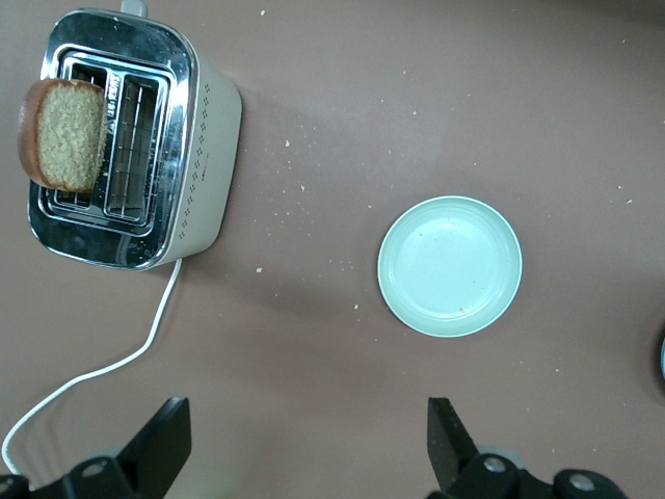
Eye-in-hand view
Distance from the claw tips to the bread slice seen at (60, 145) is estimated at 36.0 centimetres.
Distance from the claw tips to the mint-green plate seen at (449, 255) is estimated at 44.3 centimetres.
Distance from the claw tips to the toaster seen at (151, 212) is estimated at 31.2 centimetres.
